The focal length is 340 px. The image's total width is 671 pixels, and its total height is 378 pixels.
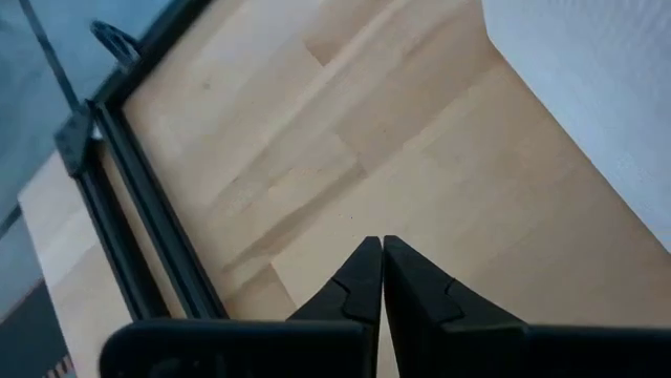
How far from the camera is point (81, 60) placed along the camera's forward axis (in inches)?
77.80

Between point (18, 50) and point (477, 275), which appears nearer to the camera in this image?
point (477, 275)

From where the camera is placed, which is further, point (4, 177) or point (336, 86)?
point (4, 177)

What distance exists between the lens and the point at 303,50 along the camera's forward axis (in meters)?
0.283

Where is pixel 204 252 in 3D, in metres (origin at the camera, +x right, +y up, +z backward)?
(-0.117, -0.052, -0.296)

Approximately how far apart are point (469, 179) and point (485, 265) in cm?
5.6

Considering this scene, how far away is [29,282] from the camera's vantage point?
76.76 inches

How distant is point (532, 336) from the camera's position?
3.4 centimetres

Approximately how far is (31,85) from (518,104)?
290.2 cm

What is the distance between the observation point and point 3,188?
7.035 ft

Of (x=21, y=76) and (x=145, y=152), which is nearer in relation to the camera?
(x=145, y=152)

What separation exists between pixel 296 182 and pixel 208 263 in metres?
0.108

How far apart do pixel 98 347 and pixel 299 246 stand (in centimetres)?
24.4

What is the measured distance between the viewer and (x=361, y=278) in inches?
2.93

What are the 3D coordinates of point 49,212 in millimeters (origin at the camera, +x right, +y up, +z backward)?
(-334, -23, -388)

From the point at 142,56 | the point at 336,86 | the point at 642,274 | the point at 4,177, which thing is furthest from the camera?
the point at 4,177

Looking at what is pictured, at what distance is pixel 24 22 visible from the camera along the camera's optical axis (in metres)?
2.252

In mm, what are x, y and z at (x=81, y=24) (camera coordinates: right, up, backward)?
(-1548, 1008, -2017)

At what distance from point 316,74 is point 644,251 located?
24.4cm

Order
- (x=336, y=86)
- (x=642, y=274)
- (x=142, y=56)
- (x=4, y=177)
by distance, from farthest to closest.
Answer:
(x=4, y=177), (x=142, y=56), (x=336, y=86), (x=642, y=274)

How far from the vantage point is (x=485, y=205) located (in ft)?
0.708

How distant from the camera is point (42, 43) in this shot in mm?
2149

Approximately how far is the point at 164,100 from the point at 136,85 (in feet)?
0.141
